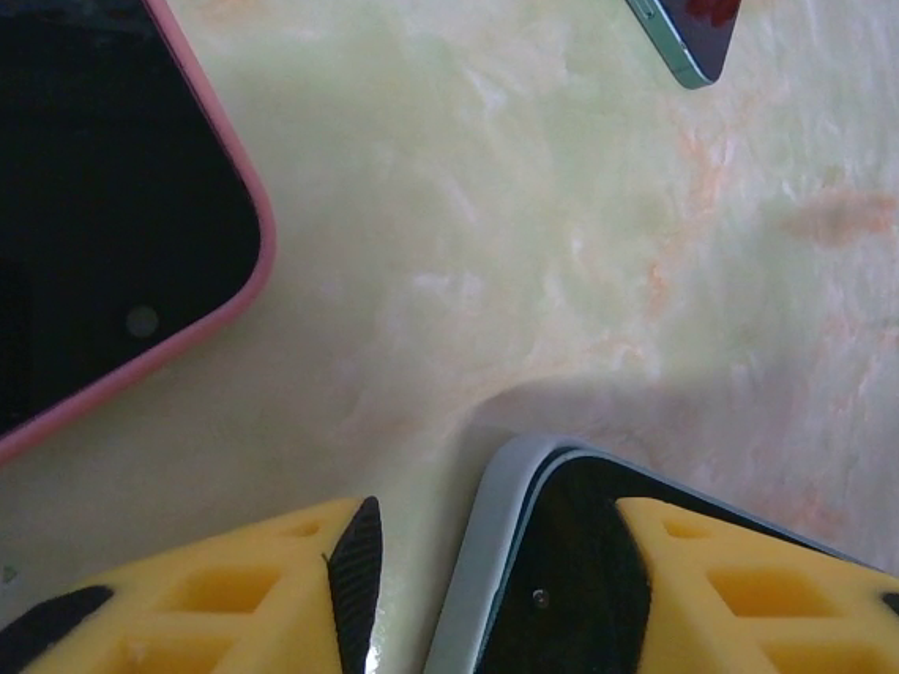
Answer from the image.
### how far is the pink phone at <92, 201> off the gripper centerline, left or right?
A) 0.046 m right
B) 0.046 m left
B) 0.046 m left

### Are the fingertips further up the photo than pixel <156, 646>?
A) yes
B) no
A) yes

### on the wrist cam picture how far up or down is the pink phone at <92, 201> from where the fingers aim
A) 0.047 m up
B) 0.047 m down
A) 0.047 m up

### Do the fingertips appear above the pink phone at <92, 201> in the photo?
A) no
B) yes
A) no

